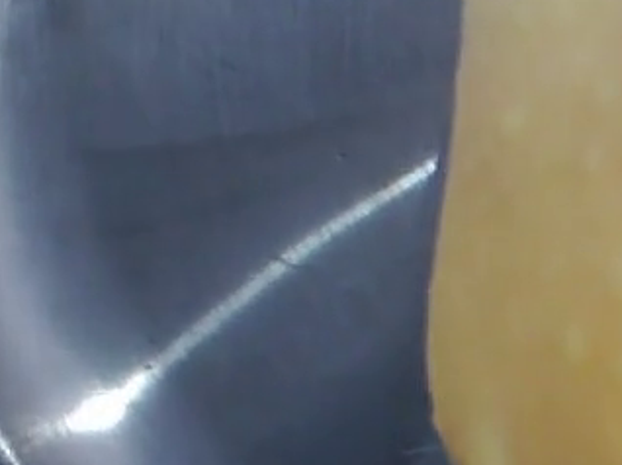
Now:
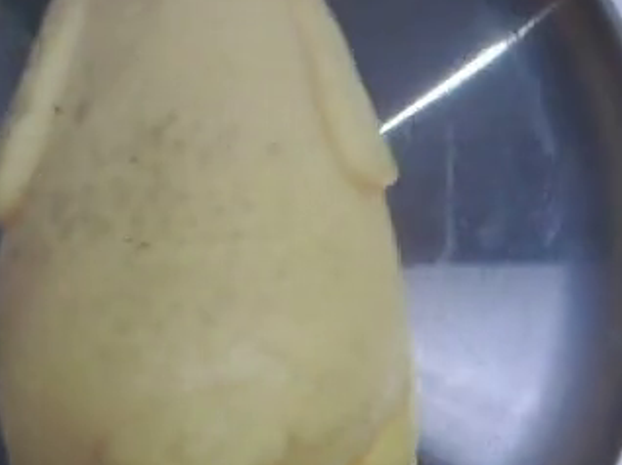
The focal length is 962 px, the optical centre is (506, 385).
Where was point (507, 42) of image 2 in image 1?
out of view
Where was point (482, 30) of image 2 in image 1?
out of view
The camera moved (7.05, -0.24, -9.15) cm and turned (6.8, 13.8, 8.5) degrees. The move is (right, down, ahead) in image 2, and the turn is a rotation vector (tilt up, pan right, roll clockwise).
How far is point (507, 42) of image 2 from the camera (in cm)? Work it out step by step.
Match in image 1: out of view, so can't triangulate
Depth: about 26.4 cm
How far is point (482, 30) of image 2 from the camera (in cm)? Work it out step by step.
Match in image 1: out of view, so can't triangulate
Depth: about 26.4 cm
